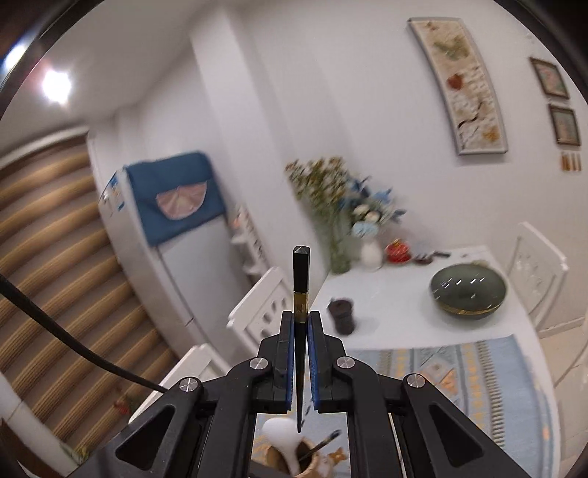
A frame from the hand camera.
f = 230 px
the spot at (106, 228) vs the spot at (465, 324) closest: The spot at (465, 324)
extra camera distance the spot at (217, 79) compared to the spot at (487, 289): 208 millimetres
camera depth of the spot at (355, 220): 959 millimetres
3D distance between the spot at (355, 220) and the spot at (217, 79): 929 millimetres
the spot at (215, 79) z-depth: 751 millimetres
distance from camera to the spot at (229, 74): 725 millimetres
